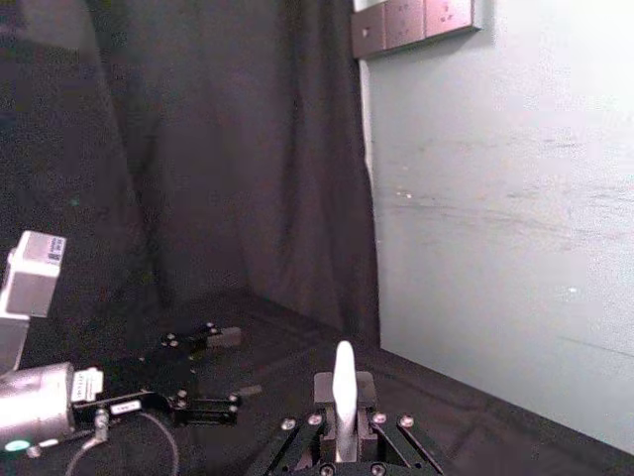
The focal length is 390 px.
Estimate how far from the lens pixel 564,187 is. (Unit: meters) 0.624m
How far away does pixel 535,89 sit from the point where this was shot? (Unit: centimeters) 62.1cm
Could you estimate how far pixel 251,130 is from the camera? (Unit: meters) 0.797m
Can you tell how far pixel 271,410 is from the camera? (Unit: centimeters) 47.4cm
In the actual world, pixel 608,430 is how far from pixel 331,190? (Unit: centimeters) 67.4cm
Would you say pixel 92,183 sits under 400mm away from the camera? no
